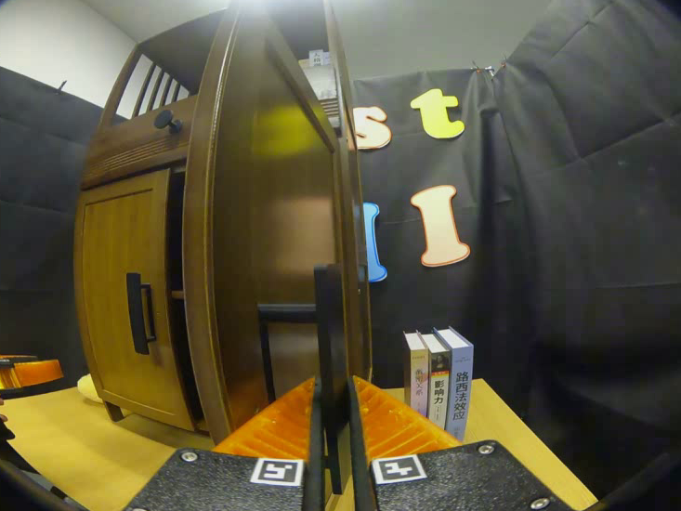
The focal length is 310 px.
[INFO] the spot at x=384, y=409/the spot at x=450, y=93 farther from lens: spot at x=450, y=93
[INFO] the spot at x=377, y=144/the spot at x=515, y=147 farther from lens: spot at x=377, y=144
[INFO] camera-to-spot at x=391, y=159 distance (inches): 40.7
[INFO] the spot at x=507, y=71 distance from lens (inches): 29.8
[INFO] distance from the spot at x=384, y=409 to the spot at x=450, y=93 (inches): 50.6
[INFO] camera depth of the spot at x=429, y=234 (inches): 36.7
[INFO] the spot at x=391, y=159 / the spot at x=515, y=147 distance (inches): 17.9
